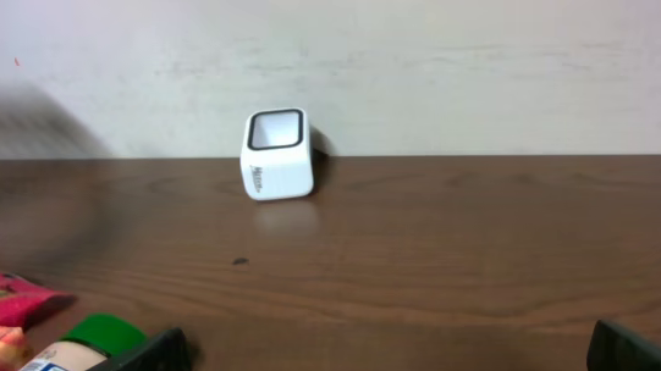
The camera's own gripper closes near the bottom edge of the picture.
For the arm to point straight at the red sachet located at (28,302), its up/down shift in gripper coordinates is 14.1 cm down.
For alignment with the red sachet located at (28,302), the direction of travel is left.
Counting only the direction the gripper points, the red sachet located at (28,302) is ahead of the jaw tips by 20.7 cm.
